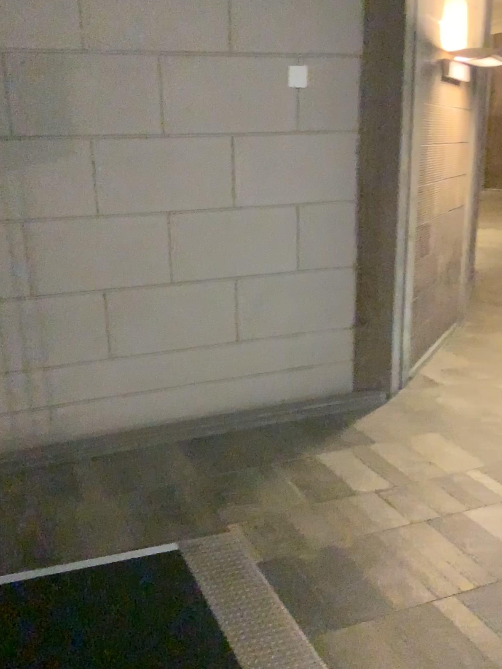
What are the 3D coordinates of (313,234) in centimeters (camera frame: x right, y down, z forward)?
(38, -60, 405)

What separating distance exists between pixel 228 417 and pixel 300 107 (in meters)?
1.85

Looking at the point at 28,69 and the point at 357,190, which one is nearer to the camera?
the point at 28,69

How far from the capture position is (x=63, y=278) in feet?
11.7

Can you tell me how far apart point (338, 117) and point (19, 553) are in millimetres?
2871

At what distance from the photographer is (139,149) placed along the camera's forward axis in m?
3.53

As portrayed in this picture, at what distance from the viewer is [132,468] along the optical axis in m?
3.47

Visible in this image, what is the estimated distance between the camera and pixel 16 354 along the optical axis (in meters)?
3.56

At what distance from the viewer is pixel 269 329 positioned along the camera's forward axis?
4.10 metres

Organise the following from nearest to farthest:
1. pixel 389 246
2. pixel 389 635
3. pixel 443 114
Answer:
1. pixel 389 635
2. pixel 389 246
3. pixel 443 114

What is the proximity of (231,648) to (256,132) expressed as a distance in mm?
2669

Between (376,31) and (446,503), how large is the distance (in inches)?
102

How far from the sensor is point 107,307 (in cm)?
369

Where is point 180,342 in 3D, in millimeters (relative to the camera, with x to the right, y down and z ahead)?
(-410, 43, 3900)

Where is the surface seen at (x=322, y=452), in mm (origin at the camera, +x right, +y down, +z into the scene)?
(384, 632, 3608)

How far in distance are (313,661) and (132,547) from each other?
927 millimetres

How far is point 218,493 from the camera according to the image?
3202 millimetres

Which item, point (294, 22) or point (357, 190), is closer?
point (294, 22)

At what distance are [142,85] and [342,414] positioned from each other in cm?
219

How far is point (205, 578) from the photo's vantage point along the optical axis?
2526mm

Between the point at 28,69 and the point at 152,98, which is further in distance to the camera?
the point at 152,98

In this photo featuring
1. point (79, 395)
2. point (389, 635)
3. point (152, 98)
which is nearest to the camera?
point (389, 635)

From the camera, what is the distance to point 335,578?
100.0 inches
